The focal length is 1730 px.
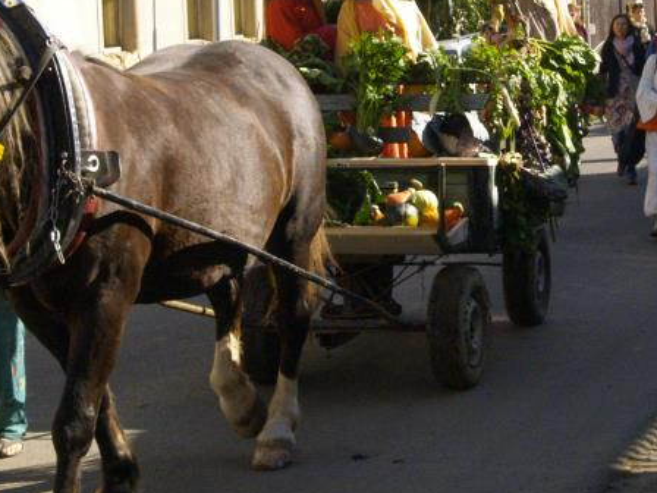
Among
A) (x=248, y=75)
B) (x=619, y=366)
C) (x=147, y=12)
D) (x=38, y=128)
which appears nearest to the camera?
(x=38, y=128)

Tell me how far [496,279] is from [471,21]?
8.26 feet

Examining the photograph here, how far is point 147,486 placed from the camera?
280 inches

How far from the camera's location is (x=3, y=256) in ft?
18.9

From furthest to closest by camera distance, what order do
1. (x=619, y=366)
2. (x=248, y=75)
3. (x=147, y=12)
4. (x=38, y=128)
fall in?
(x=147, y=12), (x=619, y=366), (x=248, y=75), (x=38, y=128)

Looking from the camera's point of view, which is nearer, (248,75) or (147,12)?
(248,75)

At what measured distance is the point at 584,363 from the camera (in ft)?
30.6

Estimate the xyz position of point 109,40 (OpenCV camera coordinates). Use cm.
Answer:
(-291, -274, 2305)

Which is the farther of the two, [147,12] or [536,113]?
[147,12]

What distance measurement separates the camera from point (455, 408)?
8327 millimetres

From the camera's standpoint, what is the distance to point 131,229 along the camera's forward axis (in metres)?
6.12

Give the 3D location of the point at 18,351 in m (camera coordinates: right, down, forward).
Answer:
(-1.36, 0.46, 7.72)

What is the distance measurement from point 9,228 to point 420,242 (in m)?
2.99

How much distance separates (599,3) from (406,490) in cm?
3532

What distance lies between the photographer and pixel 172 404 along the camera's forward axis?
8.74 m

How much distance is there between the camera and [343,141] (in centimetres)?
917

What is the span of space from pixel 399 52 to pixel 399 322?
1.39 meters

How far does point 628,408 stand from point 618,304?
3061 mm

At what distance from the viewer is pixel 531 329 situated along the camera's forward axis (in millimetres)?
10401

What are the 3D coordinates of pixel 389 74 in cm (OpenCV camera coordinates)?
(31, -89, 894)

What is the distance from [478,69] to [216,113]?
107 inches

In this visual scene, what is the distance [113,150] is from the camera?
19.8 ft

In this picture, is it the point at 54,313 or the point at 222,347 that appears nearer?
the point at 54,313
